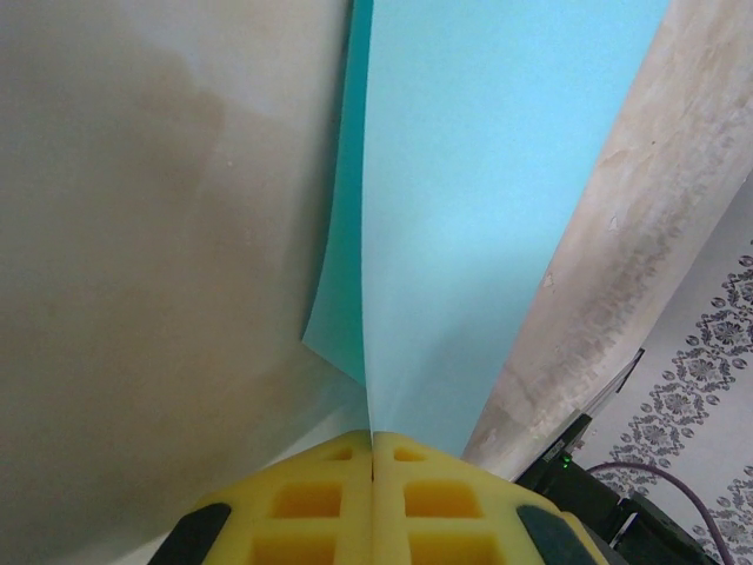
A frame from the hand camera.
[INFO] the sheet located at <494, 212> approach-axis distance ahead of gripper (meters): 0.035
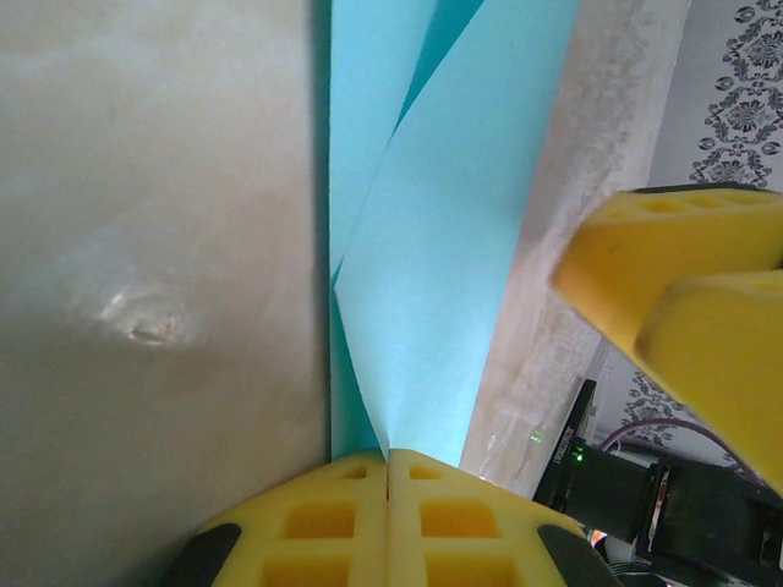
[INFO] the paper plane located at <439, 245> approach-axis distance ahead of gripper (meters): 0.027
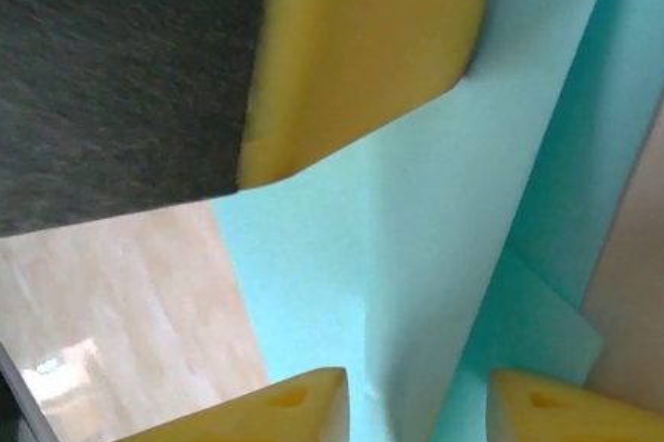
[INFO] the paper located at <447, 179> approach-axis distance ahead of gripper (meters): 0.018
